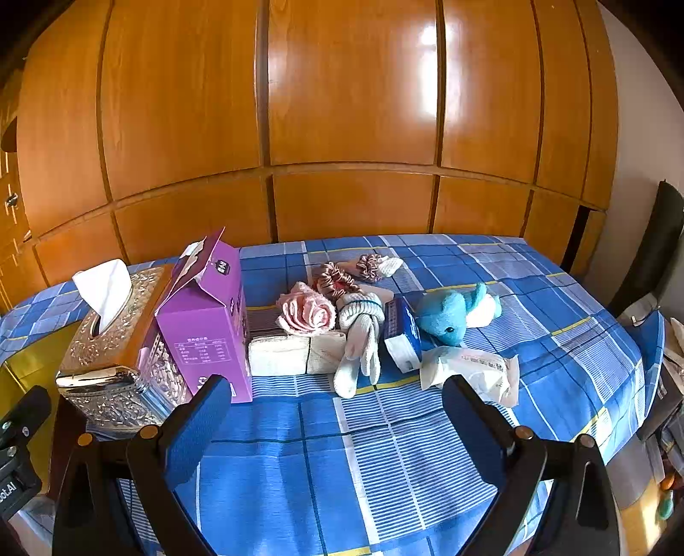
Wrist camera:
Question: The surface at x=322, y=280 and the surface at x=164, y=278: which is further from the camera?
Answer: surface at x=322, y=280

Question: Quick one: depth of the surface at x=370, y=180 in mm? Just the number.
Answer: 532

Question: Give the 3D distance separating the surface at x=147, y=359 and the surface at x=442, y=254. Use mm. Just the number.
Answer: 529

Question: Please report the distance between the lens and the surface at x=442, y=254. Use mm. Just the number.
Answer: 516

